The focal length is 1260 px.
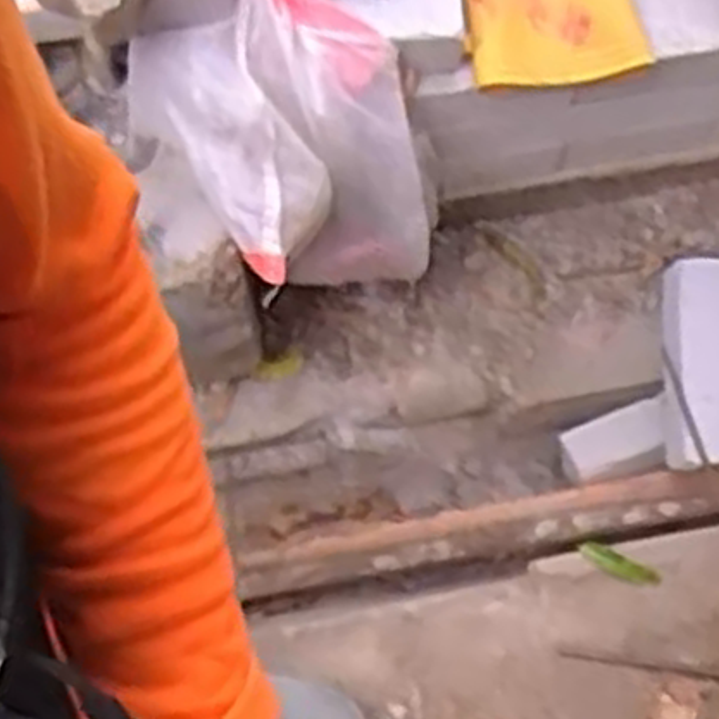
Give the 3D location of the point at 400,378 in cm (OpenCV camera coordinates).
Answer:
(5.5, 2.4, 163.7)

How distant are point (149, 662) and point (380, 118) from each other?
0.939 meters

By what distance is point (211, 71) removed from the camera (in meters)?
1.253

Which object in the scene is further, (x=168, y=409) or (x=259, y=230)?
(x=259, y=230)

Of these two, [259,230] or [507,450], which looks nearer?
[259,230]

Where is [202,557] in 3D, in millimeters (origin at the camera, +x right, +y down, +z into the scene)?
(-61, 77, 491)

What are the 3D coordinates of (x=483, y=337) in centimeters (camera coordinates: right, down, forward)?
(16.3, -3.0, 164.4)

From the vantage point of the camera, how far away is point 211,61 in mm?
1245

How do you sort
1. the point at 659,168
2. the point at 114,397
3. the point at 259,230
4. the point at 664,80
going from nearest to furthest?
the point at 114,397, the point at 259,230, the point at 664,80, the point at 659,168

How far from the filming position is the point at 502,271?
5.408ft

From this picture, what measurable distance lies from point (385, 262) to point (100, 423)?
99.3 centimetres

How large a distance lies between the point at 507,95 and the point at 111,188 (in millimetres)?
1004

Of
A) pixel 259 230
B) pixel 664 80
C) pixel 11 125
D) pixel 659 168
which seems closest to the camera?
pixel 11 125

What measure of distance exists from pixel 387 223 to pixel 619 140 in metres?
0.342

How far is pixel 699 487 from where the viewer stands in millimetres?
1554

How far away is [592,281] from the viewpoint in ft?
5.404

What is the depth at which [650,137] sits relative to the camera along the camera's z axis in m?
1.549

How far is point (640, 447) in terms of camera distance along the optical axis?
1.587 meters

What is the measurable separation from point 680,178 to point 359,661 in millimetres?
740

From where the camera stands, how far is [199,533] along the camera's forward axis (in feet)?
1.599

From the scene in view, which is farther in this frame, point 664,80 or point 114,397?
point 664,80

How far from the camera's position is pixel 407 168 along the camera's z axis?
1.370 metres

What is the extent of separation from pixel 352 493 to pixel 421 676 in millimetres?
282
